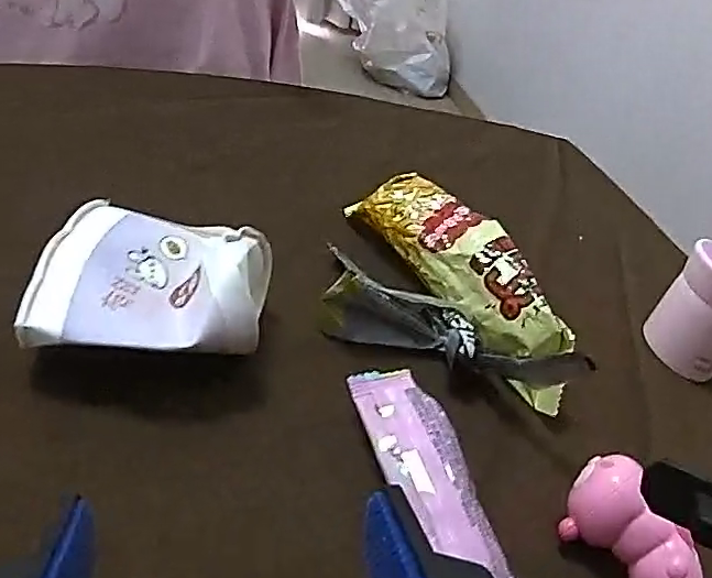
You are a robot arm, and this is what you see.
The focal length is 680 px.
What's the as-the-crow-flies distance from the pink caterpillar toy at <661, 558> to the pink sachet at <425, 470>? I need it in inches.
3.7 inches.
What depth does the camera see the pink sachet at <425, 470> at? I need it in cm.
21.7 centimetres.
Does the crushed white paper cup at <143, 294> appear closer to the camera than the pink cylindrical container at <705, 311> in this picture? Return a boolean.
True
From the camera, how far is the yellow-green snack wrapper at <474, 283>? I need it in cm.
30.6 centimetres.
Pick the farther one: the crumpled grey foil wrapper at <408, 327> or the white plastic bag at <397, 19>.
The white plastic bag.
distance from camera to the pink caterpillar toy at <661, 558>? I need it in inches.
8.1 inches.
